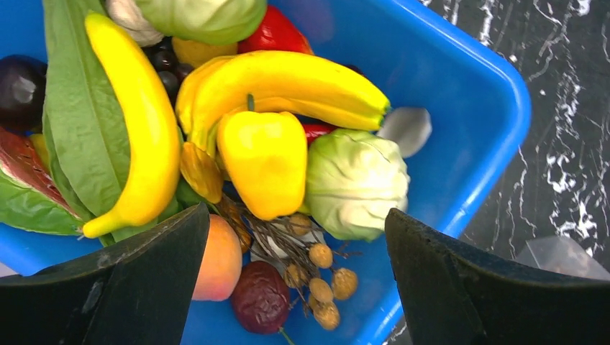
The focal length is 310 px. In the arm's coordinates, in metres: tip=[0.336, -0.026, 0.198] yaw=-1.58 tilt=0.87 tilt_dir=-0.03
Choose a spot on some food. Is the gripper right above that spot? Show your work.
Food: pixel (221, 264)
Going straight down, the gripper lands at: (295, 198)
Gap right in the picture ≈ -0.059 m
Gap up in the picture ≈ -0.054 m
Picture right, in the arm's axes = (cos(yaw), sin(yaw)) = (cos(-1.58), sin(-1.58)) = (-0.009, -1.000)
Picture up, in the arm's axes = (-sin(yaw), cos(yaw)) = (1.000, -0.009)
Move = gap right * picture right + gap up * picture up = -0.059 * (-0.009, -1.000) + (-0.054) * (1.000, -0.009) = (-0.053, 0.059) m
New position = tip + move = (0.336, -0.026) + (-0.053, 0.059) = (0.283, 0.033) m
Distance to move = sqrt((-0.053)^2 + 0.059^2) = 0.079 m
Lined up (within 0.02 m)? 0.079 >= 0.02, so no
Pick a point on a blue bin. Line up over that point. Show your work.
Blue bin: pixel (437, 72)
Going straight down, the gripper lands at: (295, 198)
Gap right in the picture ≈ 0.108 m
Gap up in the picture ≈ 0.096 m
Picture right, in the arm's axes = (cos(yaw), sin(yaw)) = (cos(-1.58), sin(-1.58)) = (-0.009, -1.000)
Picture up, in the arm's axes = (-sin(yaw), cos(yaw)) = (1.000, -0.009)
Move = gap right * picture right + gap up * picture up = 0.108 * (-0.009, -1.000) + 0.096 * (1.000, -0.009) = (0.095, -0.109) m
New position = tip + move = (0.336, -0.026) + (0.095, -0.109) = (0.431, -0.135) m
Distance to move = sqrt(0.095^2 + (-0.109)^2) = 0.145 m
Lined up before moving (within 0.02 m)? 0.145 >= 0.02, so no
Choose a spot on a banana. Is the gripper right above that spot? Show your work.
Banana: pixel (149, 190)
Going straight down, the gripper lands at: (295, 198)
Gap right in the picture ≈ -0.102 m
Gap up in the picture ≈ 0.007 m
Picture right, in the arm's axes = (cos(yaw), sin(yaw)) = (cos(-1.58), sin(-1.58)) = (-0.009, -1.000)
Picture up, in the arm's axes = (-sin(yaw), cos(yaw)) = (1.000, -0.009)
Move = gap right * picture right + gap up * picture up = -0.102 * (-0.009, -1.000) + 0.007 * (1.000, -0.009) = (0.008, 0.102) m
New position = tip + move = (0.336, -0.026) + (0.008, 0.102) = (0.344, 0.076) m
Distance to move = sqrt(0.008^2 + 0.102^2) = 0.102 m
Lined up (within 0.02 m)? 0.102 >= 0.02, so no
